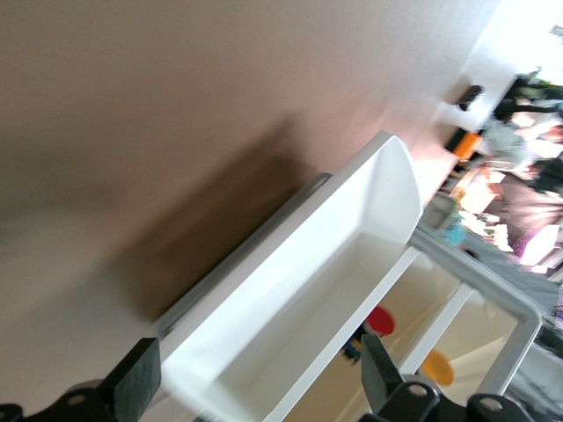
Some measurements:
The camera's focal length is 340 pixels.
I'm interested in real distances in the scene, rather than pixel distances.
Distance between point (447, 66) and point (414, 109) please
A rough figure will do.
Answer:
Looks like 3 inches.
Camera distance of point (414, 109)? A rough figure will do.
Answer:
About 23 inches.
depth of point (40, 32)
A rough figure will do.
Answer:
The depth is 6 inches.
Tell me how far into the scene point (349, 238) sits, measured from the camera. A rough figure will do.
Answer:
I'd say 16 inches.
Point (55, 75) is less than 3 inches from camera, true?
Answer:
no
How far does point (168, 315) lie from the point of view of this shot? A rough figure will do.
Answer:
Close to 14 inches.
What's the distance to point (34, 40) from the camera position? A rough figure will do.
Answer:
Around 6 inches.
